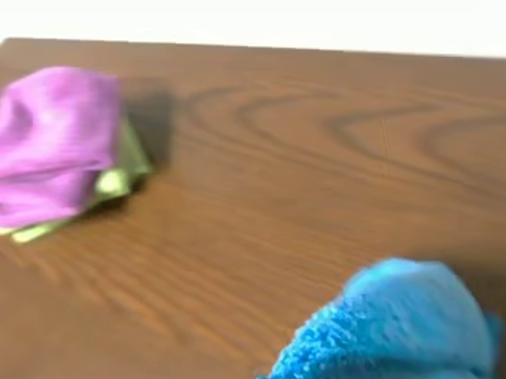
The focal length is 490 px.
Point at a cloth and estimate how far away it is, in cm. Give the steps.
Position in the image: (44, 148)
Edges: (3, 227), (88, 71)
Span in pixels = √((88 − 3)² + (227 − 71)²) = 178 px
Physical span ≈ 18.6 cm
Distance from the camera = focal length × physical span / span in pixels = 490 × 18.6 / 178 = 51.2 cm
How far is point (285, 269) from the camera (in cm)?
40.9
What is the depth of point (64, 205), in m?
0.48
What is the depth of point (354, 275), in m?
0.38
